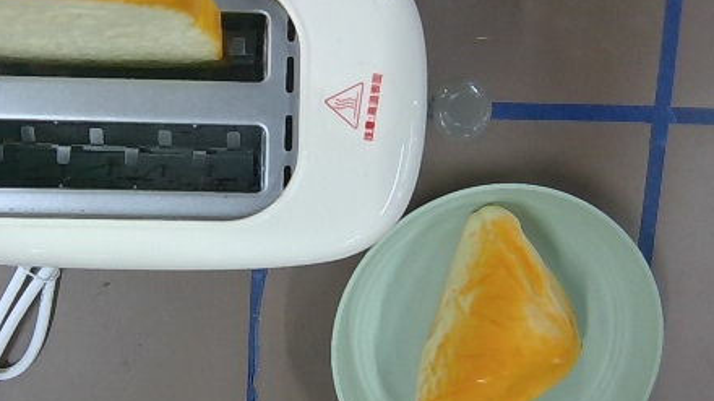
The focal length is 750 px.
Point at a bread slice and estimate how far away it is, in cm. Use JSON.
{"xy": [503, 343], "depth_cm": 42.1}
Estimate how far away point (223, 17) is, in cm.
28.7
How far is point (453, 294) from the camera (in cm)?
43.7
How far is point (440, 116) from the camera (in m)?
0.30
